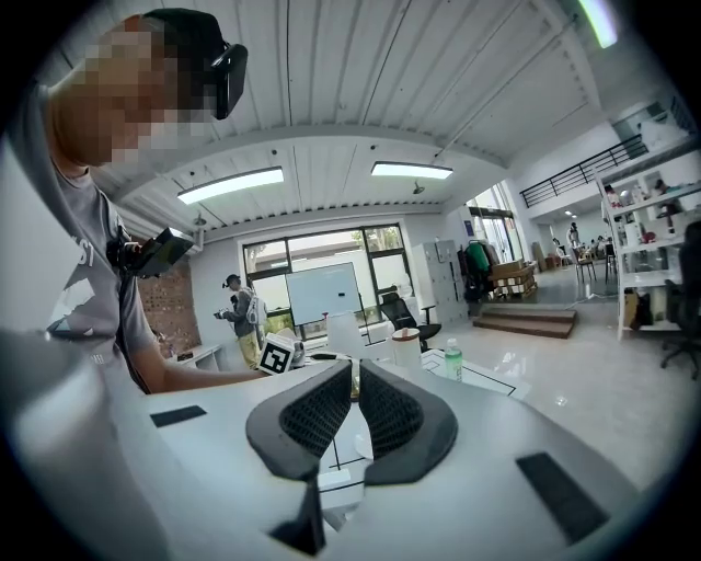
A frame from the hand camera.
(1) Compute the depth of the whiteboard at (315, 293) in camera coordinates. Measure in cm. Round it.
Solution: 278cm
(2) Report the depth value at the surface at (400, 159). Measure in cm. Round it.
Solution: 202cm
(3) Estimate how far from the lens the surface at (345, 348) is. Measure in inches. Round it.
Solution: 26in
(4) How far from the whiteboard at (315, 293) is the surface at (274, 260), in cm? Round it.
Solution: 126cm
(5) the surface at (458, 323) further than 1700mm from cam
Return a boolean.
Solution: true
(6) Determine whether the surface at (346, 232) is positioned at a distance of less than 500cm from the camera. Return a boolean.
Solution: true
